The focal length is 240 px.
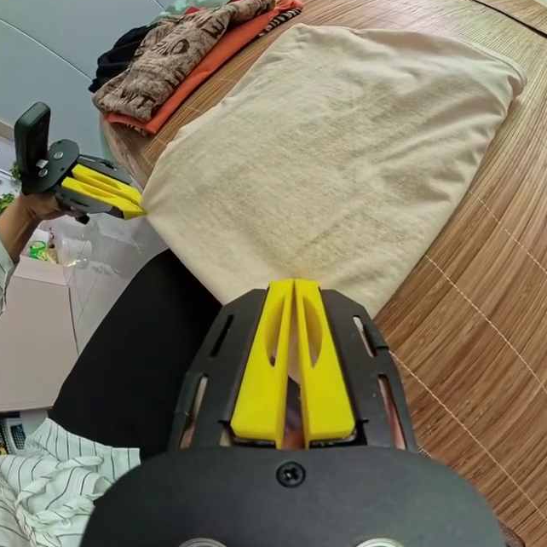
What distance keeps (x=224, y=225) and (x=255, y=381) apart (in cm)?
16.0

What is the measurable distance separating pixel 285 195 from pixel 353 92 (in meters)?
0.135

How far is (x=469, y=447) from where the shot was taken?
0.338 feet

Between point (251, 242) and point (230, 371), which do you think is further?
point (251, 242)

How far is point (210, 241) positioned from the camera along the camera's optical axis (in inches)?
8.17

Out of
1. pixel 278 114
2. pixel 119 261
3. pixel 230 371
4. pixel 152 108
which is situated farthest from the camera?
pixel 119 261

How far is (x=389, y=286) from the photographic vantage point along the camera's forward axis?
0.482 ft

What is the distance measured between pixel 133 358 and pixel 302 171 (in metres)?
0.251

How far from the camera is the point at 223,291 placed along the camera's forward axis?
0.191 m

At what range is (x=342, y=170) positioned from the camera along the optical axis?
0.179m

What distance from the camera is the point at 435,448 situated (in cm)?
11.4

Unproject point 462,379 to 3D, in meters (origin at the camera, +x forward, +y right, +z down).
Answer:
(0.120, 0.130, 0.072)

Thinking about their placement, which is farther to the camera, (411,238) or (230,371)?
(411,238)

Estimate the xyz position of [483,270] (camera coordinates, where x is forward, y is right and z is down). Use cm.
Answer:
(12.9, 15.1, -0.5)

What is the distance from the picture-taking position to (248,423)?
0.190 ft

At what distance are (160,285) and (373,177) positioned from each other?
0.237m

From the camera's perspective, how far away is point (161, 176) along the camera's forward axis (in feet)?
0.787

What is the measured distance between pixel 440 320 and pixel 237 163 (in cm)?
22.0

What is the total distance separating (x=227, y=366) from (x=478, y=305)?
16.8 cm

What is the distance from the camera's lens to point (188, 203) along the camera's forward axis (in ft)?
0.740

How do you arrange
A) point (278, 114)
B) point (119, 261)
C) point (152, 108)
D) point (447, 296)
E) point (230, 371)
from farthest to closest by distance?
point (119, 261) > point (152, 108) > point (278, 114) > point (447, 296) > point (230, 371)

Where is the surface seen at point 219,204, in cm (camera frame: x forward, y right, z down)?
(21.3, -5.0, -6.4)

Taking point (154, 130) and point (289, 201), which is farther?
point (154, 130)
